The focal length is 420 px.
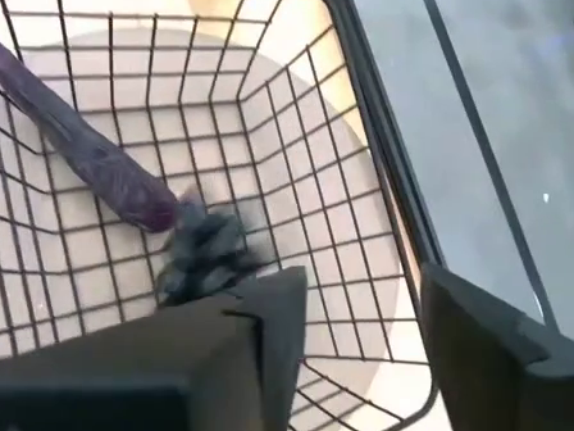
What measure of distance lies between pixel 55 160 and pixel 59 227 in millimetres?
47

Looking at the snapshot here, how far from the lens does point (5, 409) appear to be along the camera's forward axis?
0.038 metres

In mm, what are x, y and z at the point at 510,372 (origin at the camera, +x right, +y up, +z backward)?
(33, -23, -57)

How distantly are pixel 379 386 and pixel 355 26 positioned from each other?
1.118ft

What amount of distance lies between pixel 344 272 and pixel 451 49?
1.507 m

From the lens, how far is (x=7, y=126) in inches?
11.42

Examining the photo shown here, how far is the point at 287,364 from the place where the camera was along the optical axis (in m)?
0.082

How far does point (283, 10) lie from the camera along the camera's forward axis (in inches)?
15.74

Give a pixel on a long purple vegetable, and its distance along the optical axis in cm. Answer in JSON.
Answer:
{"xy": [68, 131], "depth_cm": 27.4}

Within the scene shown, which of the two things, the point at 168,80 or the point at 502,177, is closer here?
the point at 168,80

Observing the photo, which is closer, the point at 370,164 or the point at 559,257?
the point at 370,164

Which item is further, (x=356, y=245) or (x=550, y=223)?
(x=550, y=223)

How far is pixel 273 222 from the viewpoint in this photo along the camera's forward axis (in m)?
0.353

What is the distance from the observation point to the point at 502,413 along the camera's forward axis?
0.059 meters

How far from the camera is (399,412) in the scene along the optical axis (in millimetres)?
337

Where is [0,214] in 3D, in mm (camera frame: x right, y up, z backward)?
(-184, 0, -276)

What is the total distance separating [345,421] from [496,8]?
195.2cm

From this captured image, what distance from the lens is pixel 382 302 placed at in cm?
35.5
